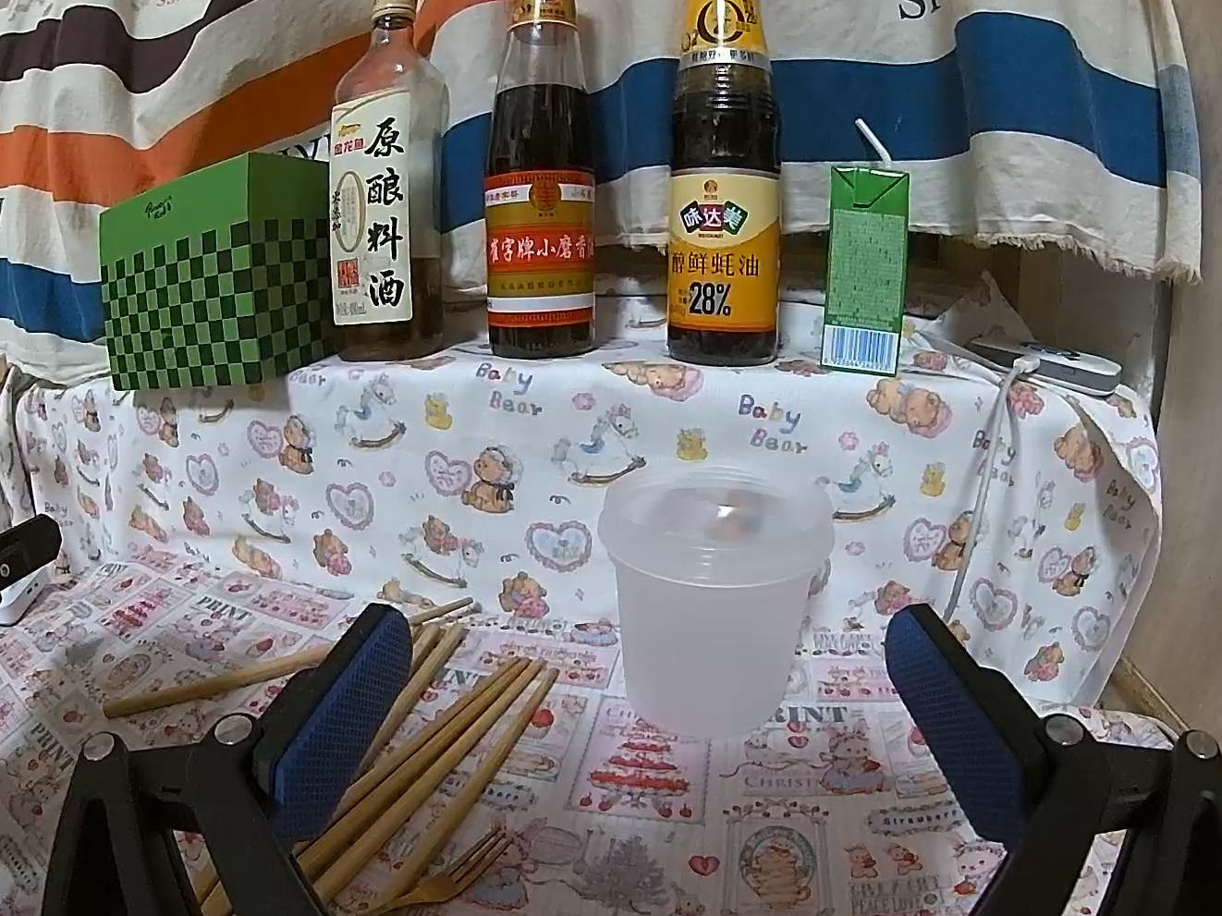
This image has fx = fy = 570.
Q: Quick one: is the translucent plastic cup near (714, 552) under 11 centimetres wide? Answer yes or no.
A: yes
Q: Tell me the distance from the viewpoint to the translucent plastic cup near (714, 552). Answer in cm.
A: Its depth is about 19.4 centimetres.
